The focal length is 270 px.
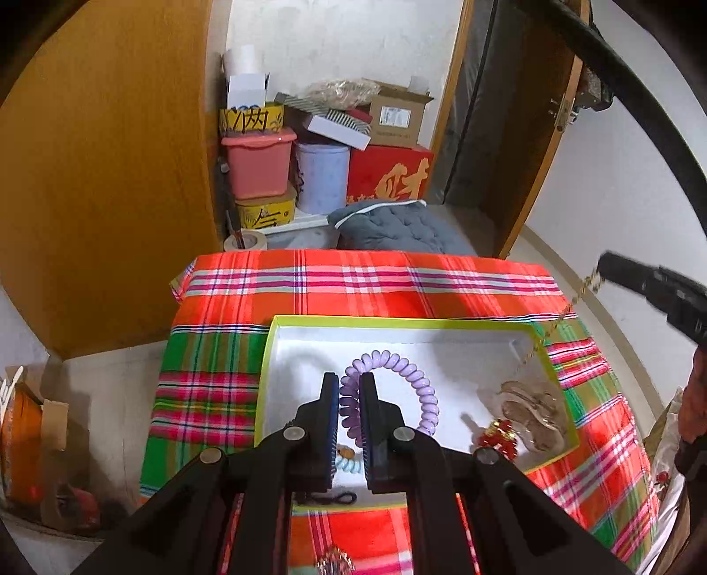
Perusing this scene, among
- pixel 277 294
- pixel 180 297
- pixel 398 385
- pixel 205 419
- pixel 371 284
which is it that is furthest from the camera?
pixel 180 297

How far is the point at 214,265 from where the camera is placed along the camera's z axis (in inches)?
11.95

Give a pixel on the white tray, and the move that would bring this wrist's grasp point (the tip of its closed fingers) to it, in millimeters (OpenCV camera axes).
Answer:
(398, 336), offset (45, -8, 122)

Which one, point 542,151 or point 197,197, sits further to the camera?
point 542,151

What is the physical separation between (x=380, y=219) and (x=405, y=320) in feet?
2.182

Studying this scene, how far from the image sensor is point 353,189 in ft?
3.257

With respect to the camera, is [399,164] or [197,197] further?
[399,164]

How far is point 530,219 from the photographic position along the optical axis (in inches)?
63.00

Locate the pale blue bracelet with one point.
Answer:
[347, 465]

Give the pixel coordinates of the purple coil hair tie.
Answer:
[389,394]

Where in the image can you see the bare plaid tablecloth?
(354, 283)

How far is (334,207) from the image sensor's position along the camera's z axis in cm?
94.5

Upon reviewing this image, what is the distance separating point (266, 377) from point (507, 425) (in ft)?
0.627

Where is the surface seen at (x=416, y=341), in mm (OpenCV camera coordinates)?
(64, 32, 259)

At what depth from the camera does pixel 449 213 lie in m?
1.688

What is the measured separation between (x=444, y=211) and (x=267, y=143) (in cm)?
138.3

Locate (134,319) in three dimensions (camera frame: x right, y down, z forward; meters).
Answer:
(-0.649, 0.032, 0.625)

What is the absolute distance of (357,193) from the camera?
3.337 feet

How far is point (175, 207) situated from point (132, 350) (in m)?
0.562

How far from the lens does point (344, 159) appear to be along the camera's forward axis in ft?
2.704

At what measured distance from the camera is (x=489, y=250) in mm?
1466
